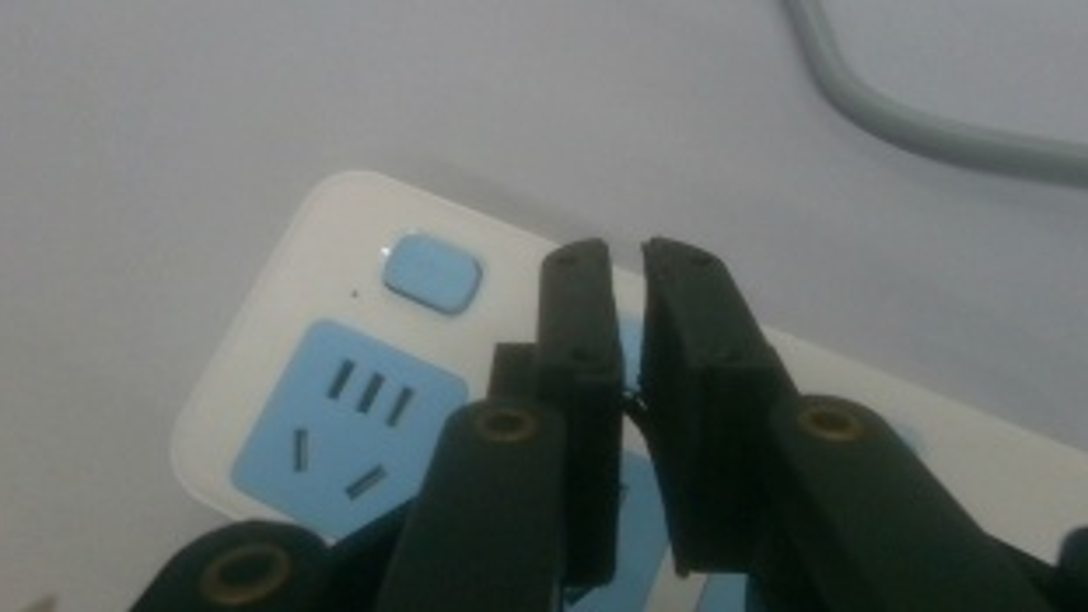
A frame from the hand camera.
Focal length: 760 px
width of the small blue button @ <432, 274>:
1.3 centimeters
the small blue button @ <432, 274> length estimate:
1.9 centimeters
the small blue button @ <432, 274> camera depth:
14.6 centimeters
